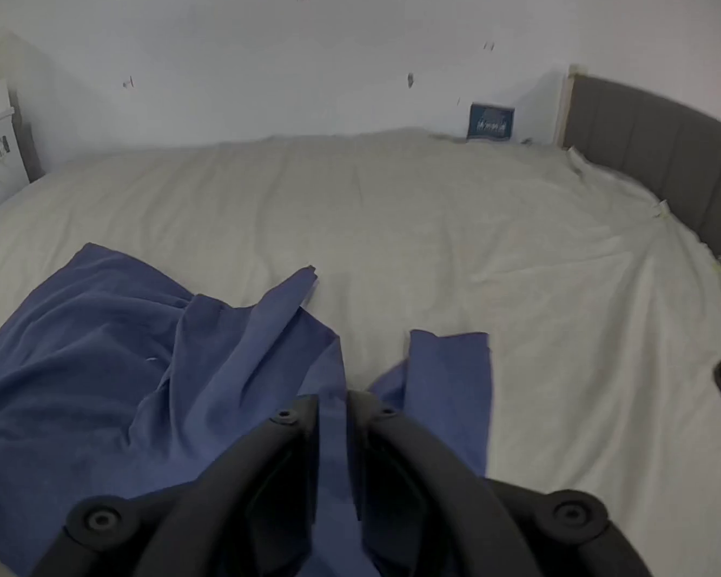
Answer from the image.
<question>Depth to the spot at (556, 131), please.</question>
<answer>Looks like 35.9 in.</answer>
<question>From where the camera sits, does the spot at (266, 228) lie nearer than the spot at (129, 326)? True or false?</question>
<answer>false</answer>
<question>From the camera's point of view, how much farther is the spot at (451, 41) than the spot at (399, 176)?</question>
<answer>Roughly 7.2 in.</answer>
